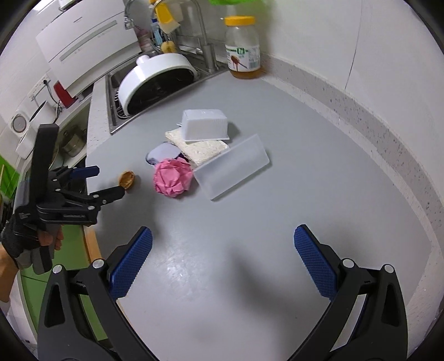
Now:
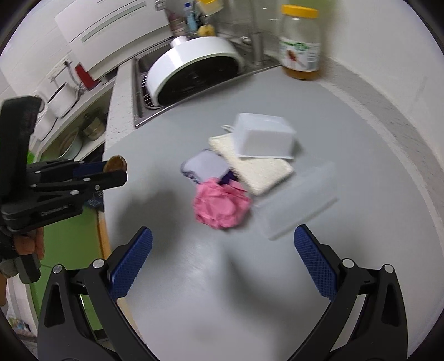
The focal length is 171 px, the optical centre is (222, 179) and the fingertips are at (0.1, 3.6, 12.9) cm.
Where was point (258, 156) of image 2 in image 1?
[199, 140]
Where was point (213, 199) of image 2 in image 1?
[164, 171]
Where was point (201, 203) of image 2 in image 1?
[157, 175]
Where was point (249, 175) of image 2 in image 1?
[192, 153]
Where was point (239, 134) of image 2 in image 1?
[184, 125]
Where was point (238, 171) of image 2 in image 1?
[185, 153]
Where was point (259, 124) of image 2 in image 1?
[199, 115]
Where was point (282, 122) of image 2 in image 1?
[218, 112]
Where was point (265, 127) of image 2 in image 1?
[203, 117]
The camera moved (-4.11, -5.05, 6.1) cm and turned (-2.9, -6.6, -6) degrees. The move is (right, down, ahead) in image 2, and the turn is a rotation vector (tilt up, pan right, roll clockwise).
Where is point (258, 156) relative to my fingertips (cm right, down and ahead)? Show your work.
Same point in image 1: (199, 140)
Lens distortion: small
Corrected for the turn = (199, 140) rotated by (2.9, 6.6, 6) degrees = (223, 130)
Disparity in x = 223 − 258 = -35 px
Pixels from centre = 223 − 222 = 1 px
Depth = (focal length × move right − pixels from centre × move ahead) / disparity = (171 × (-4.11) − 1 × 6.1) / (-35) = (-702.81 − 6.1) / (-35) = -708.91 / (-35) = 20.3 cm
Right of the camera = (x − centre x) × depth / focal length = (258 − 222) × 20.3 / 171 = 4.3 cm
Down from the camera = (y − centre y) × depth / focal length = (156 − 179) × 20.3 / 171 = -2.7 cm
From the fingertips = (right, down, depth) − fingertips = (4.3, -2.7, 20.3) − (0.1, 3.6, 12.9) = (4.2, -6.3, 7.4) cm
Would closing now pinch that exact spot? no
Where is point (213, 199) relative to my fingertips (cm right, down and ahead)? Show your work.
Same point in image 1: (164, 171)
Lens distortion: small
Corrected for the turn = (164, 171) rotated by (2.9, 6.6, 6) degrees = (187, 158)
Disparity in y = 158 − 199 = -41 px
Pixels from centre = 158 − 179 = -21 px
Depth = (focal length × move down − pixels from centre × move ahead) / disparity = (171 × (-5.05) − (-21) × 6.1) / (-41) = (-863.55 − (-128.1)) / (-41) = -735.45 / (-41) = 17.9 cm
Right of the camera = (x − centre x) × depth / focal length = (213 − 222) × 17.9 / 171 = -0.9 cm
Down from the camera = (y − centre y) × depth / focal length = (199 − 179) × 17.9 / 171 = 2.1 cm
From the fingertips = (right, down, depth) − fingertips = (-0.9, 2.1, 17.9) − (0.1, 3.6, 12.9) = (-1.0, -1.5, 5.0) cm
Would closing now pinch that exact spot? no
